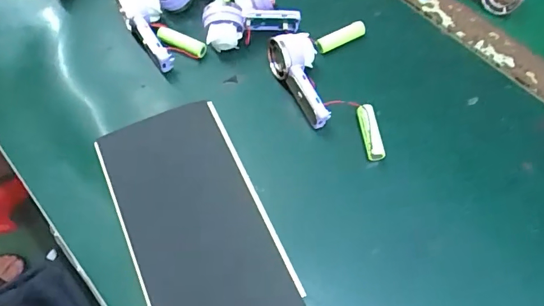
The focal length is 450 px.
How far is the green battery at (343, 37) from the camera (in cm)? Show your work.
Opposite edges: (317, 48), (365, 26)
Physical span ≈ 5.2 cm
Span in the image = √((365 − 317)² + (48 − 26)²) = 53 px
Distance = focal length × physical span / span in the image = 450 × 5.2 / 53 = 44.2 cm
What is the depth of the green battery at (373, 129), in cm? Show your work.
Opposite edges: (363, 104), (377, 161)
Physical span ≈ 5.1 cm
Span in the image = √((377 − 363)² + (161 − 104)²) = 59 px
Distance = focal length × physical span / span in the image = 450 × 5.1 / 59 = 38.9 cm
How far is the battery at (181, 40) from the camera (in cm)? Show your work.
Opposite edges: (157, 30), (206, 52)
Physical span ≈ 5.4 cm
Span in the image = √((206 − 157)² + (52 − 30)²) = 54 px
Distance = focal length × physical span / span in the image = 450 × 5.4 / 54 = 45.0 cm
